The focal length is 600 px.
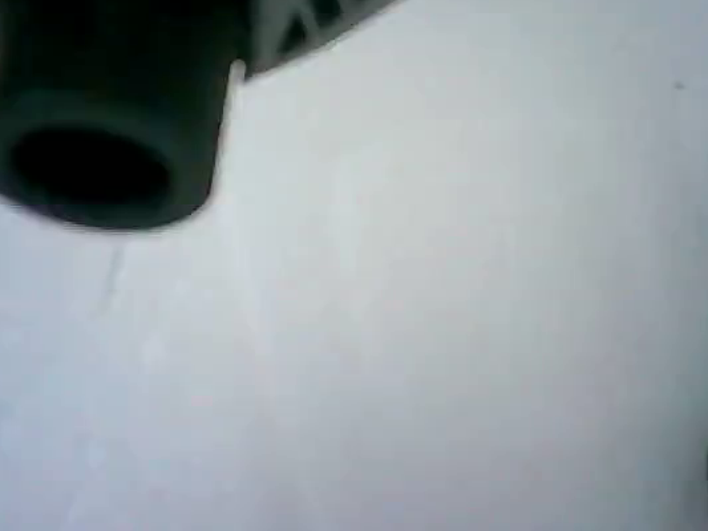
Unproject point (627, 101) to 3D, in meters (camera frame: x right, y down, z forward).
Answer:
(0.092, -0.055, 0.201)

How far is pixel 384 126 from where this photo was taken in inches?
8.31

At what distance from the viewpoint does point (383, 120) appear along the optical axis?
210mm

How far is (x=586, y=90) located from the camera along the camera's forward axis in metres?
0.201

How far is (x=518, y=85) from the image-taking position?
0.664 feet

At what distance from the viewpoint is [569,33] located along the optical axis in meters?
0.196

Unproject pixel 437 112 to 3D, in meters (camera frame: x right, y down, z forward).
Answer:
(0.029, -0.053, 0.208)

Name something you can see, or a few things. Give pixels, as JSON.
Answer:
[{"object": "black tubular sleeve", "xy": [102, 128]}]

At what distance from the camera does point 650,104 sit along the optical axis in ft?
0.657

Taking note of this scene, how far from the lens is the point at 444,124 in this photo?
0.209 meters

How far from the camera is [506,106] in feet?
0.672
